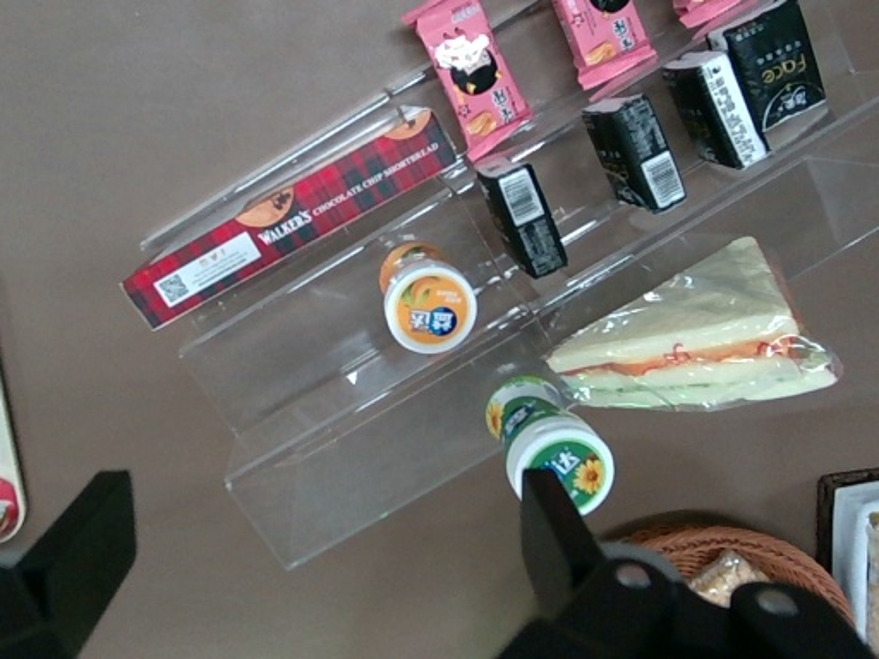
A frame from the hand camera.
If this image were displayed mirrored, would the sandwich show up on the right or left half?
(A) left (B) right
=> (A)
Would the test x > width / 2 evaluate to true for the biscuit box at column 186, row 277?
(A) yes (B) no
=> (B)
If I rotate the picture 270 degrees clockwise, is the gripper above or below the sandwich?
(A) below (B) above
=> (A)
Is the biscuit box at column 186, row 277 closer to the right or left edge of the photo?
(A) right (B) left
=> (B)
